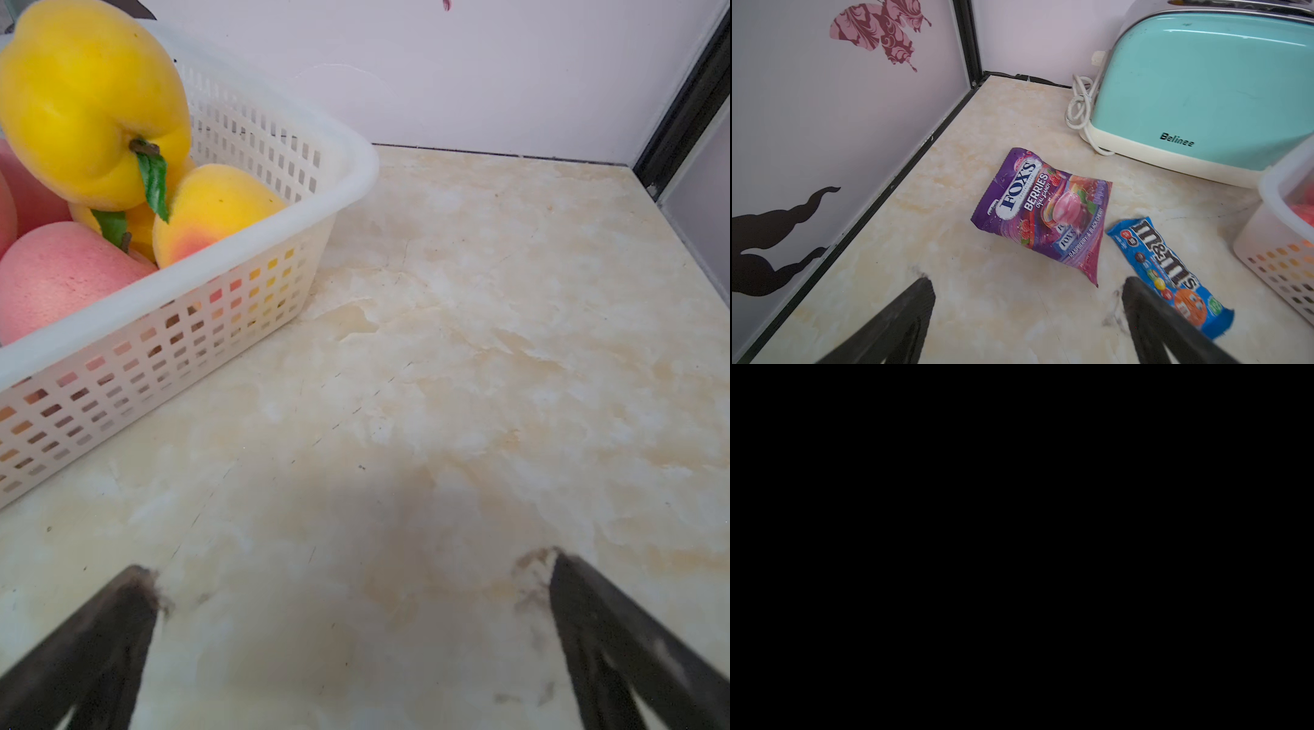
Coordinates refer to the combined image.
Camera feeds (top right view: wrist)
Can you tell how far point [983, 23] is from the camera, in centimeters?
48.1 cm
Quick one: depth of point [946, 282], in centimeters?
23.1 cm
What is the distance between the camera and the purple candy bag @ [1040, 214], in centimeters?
25.0 cm
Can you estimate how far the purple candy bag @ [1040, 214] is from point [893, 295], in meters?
0.184 m
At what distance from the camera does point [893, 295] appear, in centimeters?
22.4 cm
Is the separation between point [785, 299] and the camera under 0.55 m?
yes
